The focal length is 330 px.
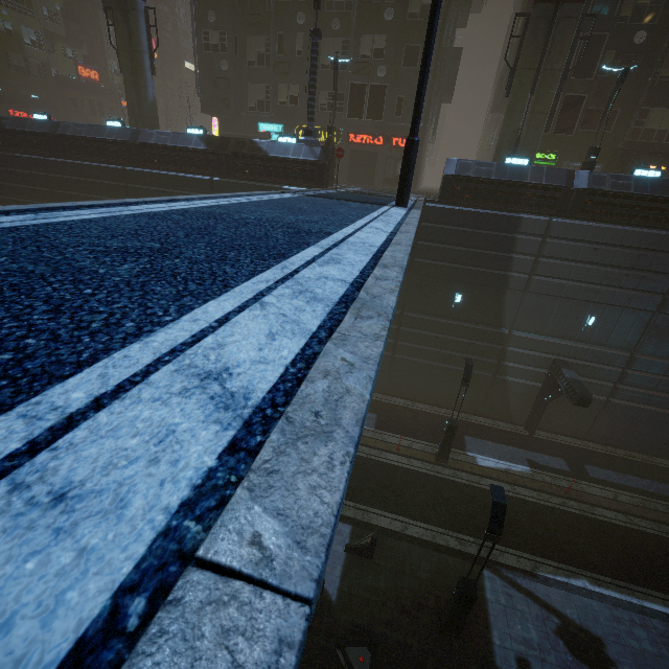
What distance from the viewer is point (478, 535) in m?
13.9

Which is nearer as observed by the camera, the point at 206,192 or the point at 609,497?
the point at 609,497

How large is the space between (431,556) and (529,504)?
595cm

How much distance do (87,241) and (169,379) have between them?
8.60ft

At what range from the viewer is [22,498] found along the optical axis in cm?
83

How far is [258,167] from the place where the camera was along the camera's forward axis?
18.7 m

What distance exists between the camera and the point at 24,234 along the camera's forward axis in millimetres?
3113

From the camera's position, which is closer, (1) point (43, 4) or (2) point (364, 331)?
(2) point (364, 331)

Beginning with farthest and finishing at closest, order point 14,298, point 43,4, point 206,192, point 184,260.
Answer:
point 43,4, point 206,192, point 184,260, point 14,298

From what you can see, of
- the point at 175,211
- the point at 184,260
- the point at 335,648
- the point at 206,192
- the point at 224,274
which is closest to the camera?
the point at 224,274

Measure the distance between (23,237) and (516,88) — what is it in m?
22.6

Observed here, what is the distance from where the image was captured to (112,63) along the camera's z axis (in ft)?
164

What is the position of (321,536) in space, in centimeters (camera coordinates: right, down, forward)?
(-3, 48, 80)

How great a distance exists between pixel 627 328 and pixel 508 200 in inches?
354

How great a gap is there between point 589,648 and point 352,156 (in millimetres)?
30330

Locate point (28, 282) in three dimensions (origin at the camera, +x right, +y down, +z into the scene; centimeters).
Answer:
(-191, -32, 209)

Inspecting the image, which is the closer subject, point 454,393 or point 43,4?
point 454,393

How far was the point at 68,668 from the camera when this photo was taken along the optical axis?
594 mm

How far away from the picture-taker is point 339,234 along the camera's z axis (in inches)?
190

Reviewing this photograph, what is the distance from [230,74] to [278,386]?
32394mm

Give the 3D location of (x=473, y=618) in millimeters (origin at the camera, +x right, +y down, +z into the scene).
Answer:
(4632, 9492, 11188)

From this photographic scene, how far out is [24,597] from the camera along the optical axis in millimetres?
666

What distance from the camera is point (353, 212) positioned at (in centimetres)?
773
